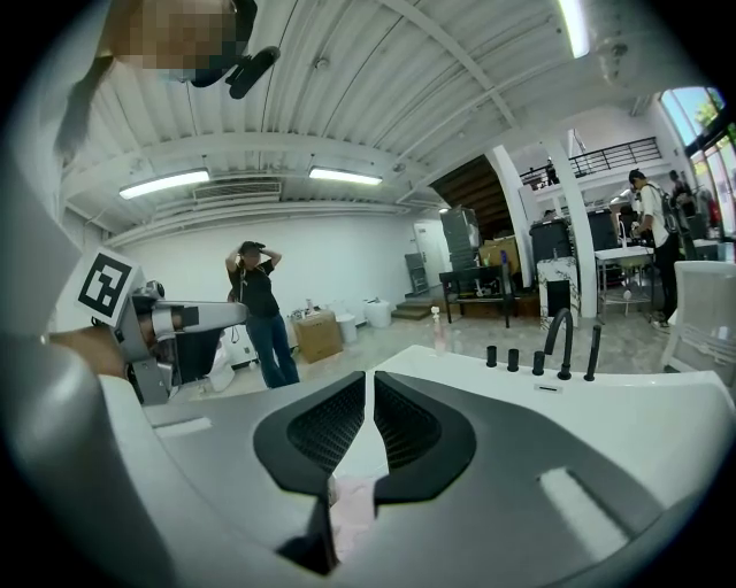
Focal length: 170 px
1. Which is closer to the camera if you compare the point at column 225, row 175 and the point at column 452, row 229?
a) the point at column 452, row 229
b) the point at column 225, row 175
b
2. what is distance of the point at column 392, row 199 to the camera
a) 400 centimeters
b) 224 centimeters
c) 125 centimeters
a
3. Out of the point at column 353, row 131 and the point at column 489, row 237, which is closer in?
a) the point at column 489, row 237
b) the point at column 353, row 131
b
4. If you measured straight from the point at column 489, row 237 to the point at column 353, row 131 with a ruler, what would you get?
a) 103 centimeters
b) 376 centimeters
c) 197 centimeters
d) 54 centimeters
b
